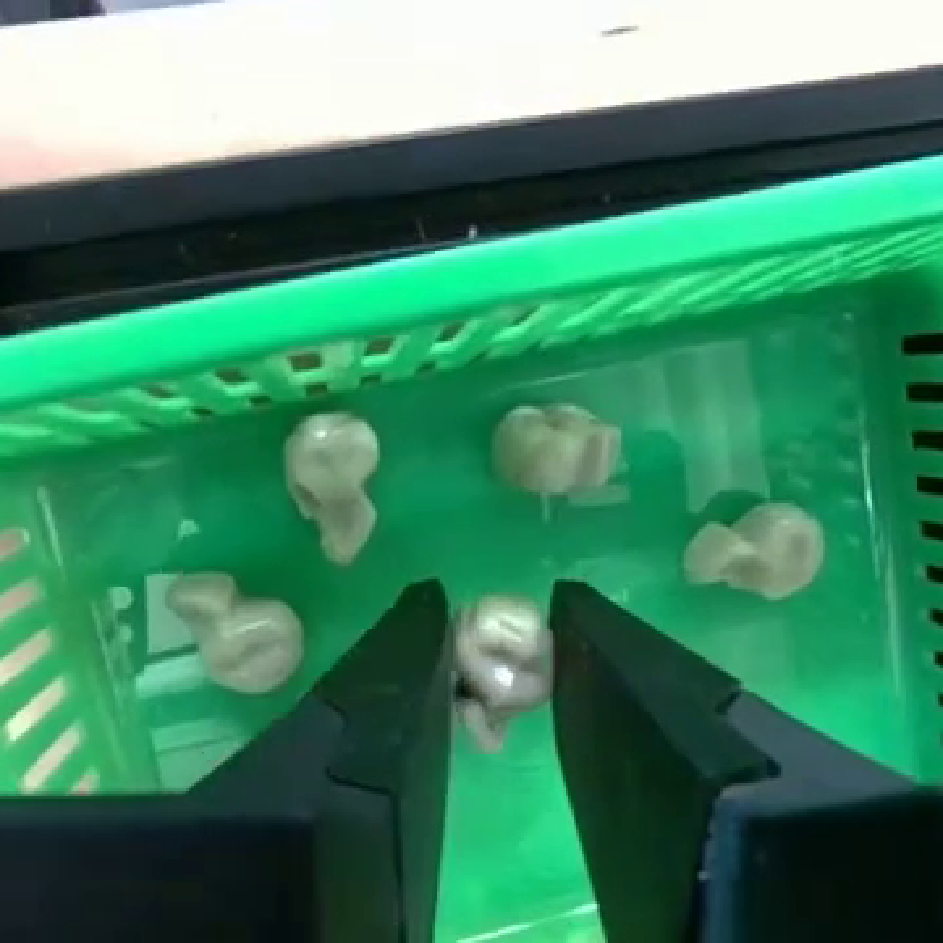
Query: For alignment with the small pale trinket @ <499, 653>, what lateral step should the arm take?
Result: left 2 millimeters
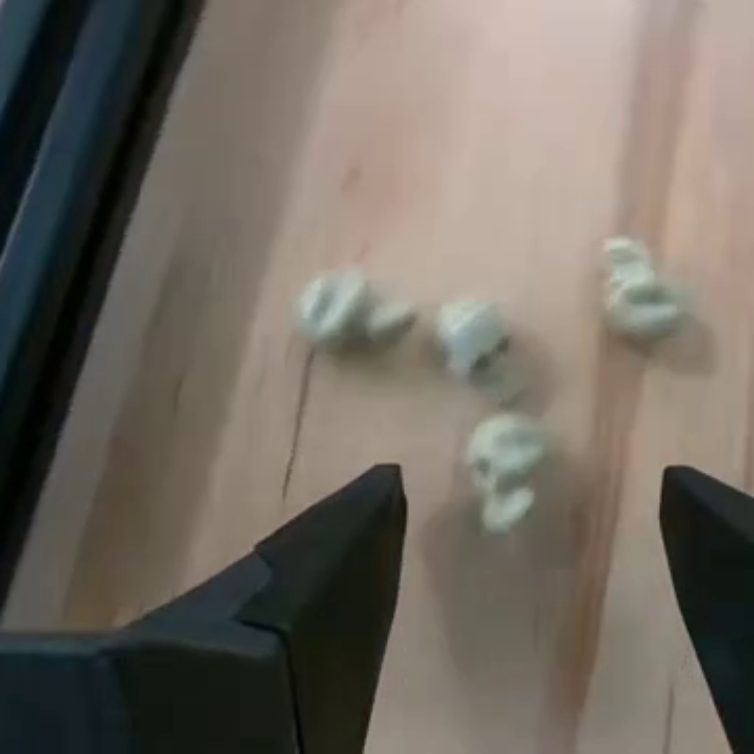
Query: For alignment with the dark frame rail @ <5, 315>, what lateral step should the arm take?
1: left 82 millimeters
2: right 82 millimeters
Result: 1: left 82 millimeters
